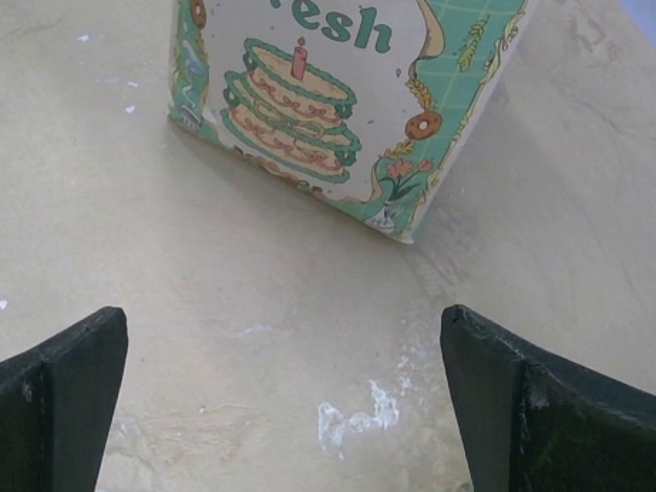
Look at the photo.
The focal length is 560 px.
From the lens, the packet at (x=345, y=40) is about 263 millimeters away.
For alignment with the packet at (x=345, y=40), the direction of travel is right.
